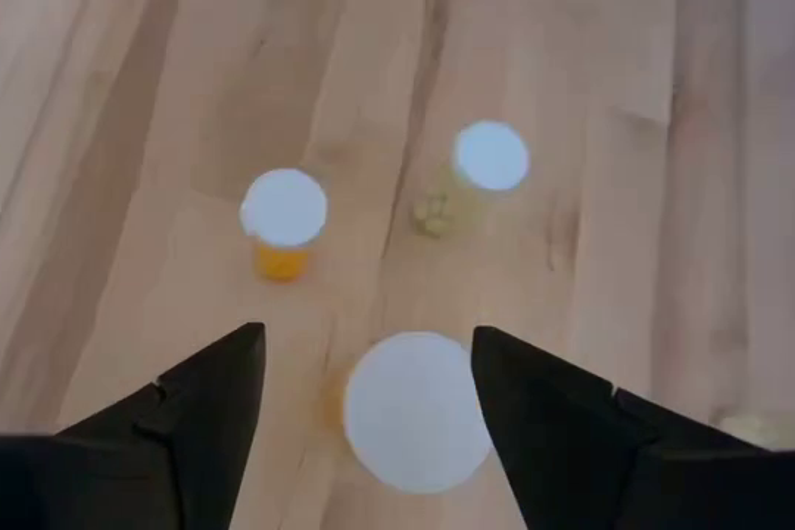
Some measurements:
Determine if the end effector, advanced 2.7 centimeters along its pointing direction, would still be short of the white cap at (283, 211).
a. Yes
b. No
a.

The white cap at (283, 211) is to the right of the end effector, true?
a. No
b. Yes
a.

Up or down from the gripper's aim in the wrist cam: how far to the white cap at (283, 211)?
1.8 centimeters up.

